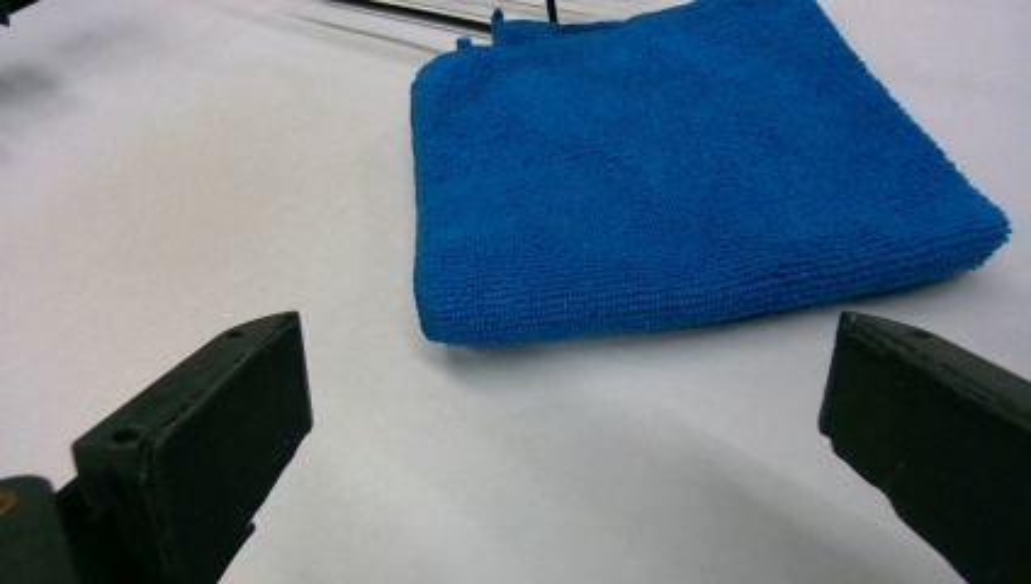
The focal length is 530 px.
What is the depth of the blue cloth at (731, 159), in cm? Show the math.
True size ≈ 16.5 cm
Endpoints: (417, 190), (930, 141)
Size in the image = √((930 - 417)² + (190 - 141)²) = 515 px
Depth = focal length × true size / size in the image = 530 × 16.5 / 515 = 17.0 cm
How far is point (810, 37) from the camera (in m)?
0.197
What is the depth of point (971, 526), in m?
0.066
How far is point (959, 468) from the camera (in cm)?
6.7
